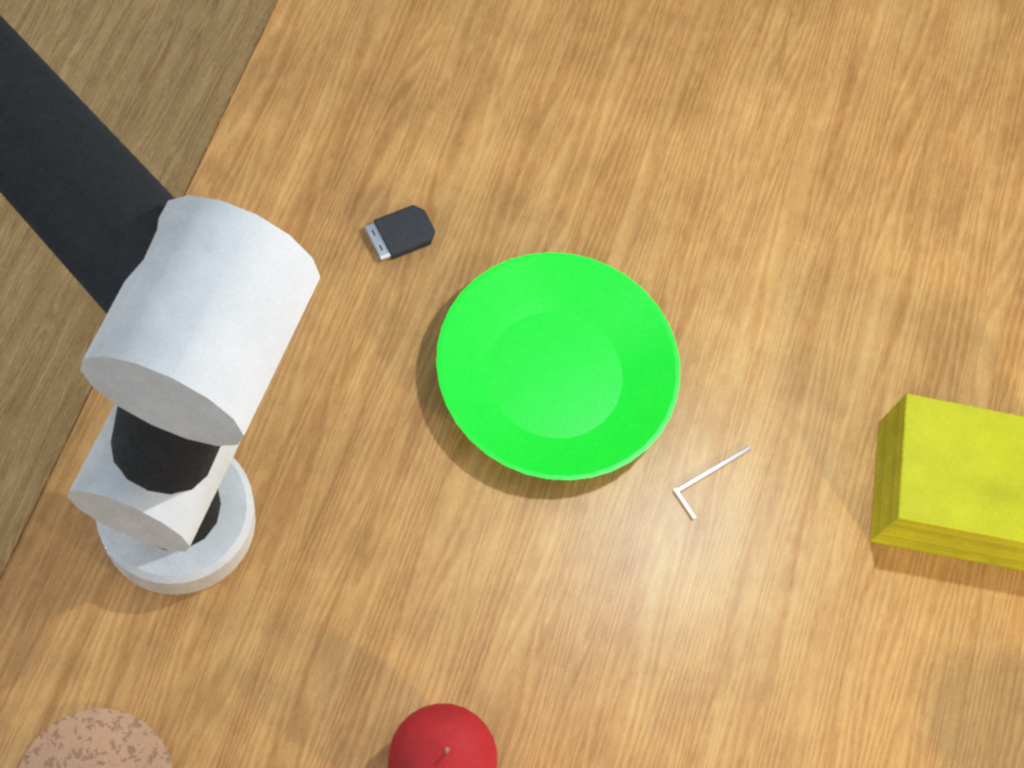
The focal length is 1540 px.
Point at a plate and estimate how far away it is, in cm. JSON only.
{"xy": [558, 366], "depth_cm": 105.9}
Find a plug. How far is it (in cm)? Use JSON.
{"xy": [400, 232], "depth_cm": 107.6}
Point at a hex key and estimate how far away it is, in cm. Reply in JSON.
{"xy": [704, 475], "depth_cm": 104.2}
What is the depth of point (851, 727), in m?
0.992
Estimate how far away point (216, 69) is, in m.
2.154
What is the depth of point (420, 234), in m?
1.077
